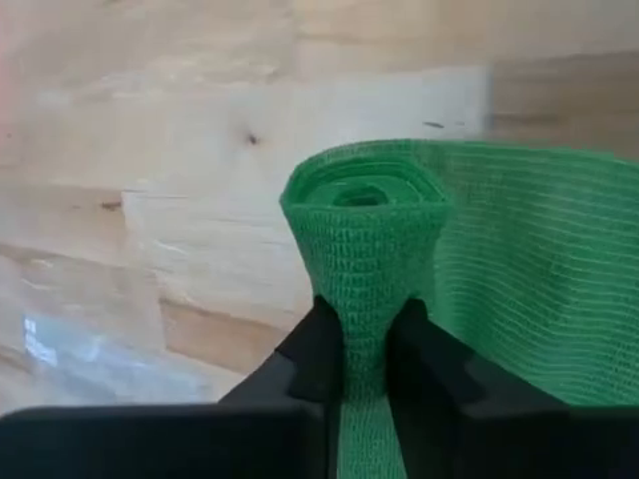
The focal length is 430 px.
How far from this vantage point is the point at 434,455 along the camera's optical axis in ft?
0.222

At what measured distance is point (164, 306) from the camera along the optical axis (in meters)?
0.225

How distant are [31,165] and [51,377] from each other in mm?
154

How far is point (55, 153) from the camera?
0.247 m

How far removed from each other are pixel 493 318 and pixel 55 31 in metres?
0.250

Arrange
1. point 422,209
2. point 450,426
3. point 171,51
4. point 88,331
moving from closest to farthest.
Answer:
point 450,426 < point 422,209 < point 171,51 < point 88,331

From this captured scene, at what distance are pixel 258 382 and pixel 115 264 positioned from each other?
0.670 ft

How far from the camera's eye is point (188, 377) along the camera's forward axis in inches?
8.94

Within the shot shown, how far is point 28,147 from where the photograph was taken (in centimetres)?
26.0

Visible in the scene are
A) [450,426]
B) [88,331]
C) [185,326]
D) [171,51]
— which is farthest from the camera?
[88,331]

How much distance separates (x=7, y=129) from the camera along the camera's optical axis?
0.268m

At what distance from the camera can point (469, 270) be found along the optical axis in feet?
0.441

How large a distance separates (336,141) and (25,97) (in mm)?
208

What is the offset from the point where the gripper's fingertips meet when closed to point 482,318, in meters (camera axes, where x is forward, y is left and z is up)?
(0.026, -0.040, -0.006)

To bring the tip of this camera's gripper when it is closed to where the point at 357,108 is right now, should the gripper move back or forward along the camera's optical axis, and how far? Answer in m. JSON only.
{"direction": "forward", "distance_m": 0.038}

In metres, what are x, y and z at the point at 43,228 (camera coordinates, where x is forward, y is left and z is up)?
(0.271, 0.174, 0.007)

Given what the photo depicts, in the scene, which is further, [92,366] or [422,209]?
[92,366]

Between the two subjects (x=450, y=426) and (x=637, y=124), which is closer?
(x=450, y=426)

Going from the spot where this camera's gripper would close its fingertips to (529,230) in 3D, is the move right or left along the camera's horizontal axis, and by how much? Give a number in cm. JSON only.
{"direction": "right", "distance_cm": 4.9}

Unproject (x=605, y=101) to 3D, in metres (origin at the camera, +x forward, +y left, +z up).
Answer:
(0.111, -0.075, 0.036)

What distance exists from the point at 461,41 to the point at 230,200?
0.108m

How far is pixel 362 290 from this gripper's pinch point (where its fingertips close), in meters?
0.021

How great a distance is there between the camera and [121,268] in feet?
0.778

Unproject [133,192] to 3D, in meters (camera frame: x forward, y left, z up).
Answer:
(0.218, 0.094, 0.024)

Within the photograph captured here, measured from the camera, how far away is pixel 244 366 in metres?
0.203

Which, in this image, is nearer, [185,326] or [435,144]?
[435,144]

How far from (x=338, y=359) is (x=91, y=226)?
21.4 centimetres
